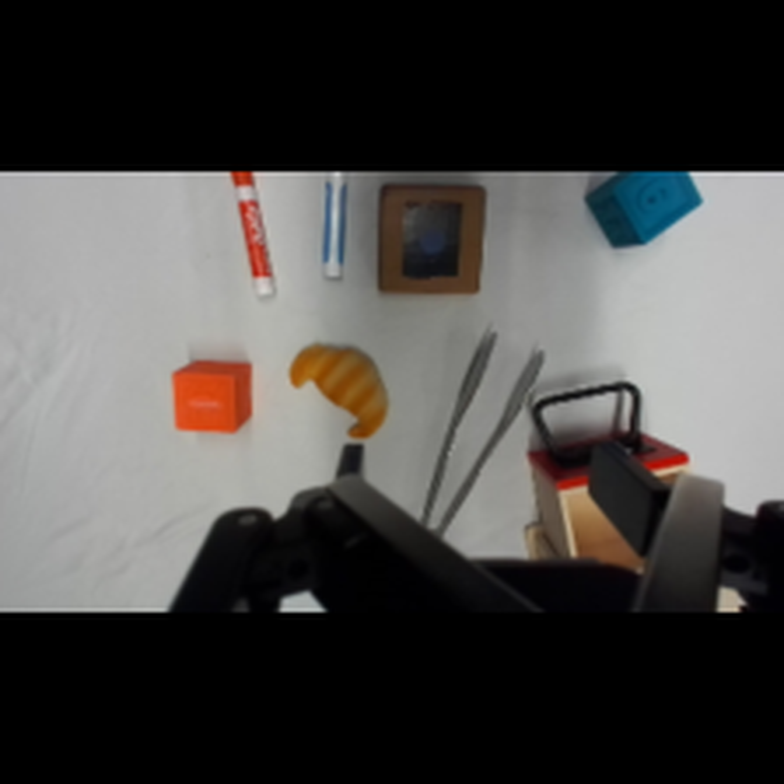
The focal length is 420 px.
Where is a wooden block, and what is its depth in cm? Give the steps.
Location: (432, 236)
Edges: (383, 239), (481, 239)
Size in pixels = 481 - 383 = 98 px
Physical size ≈ 8.5 cm
Distance = focal length · physical size / size in pixels = 420 · 8.5 / 98 = 36.4 cm
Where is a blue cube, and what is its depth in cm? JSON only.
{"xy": [631, 208], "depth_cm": 35.1}
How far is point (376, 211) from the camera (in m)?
0.394
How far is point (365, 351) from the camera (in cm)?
42.9
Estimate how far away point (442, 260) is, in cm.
37.2
